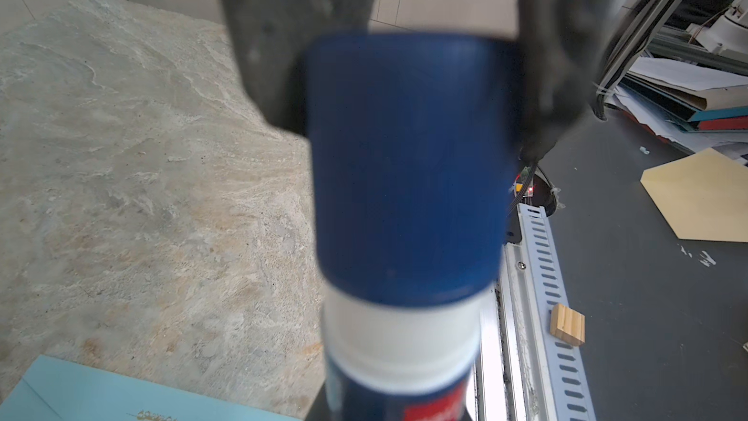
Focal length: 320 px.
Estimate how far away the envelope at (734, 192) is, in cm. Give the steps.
True size ≈ 13.2 cm
Endpoints: (731, 241), (736, 161)
Apparent size = sqrt((736 - 731)^2 + (241 - 161)^2) = 80 px
Depth = focal length * true size / apparent size = 320 * 13.2 / 80 = 52.8 cm
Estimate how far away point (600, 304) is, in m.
0.39
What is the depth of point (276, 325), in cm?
31.0
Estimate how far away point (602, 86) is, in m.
0.64
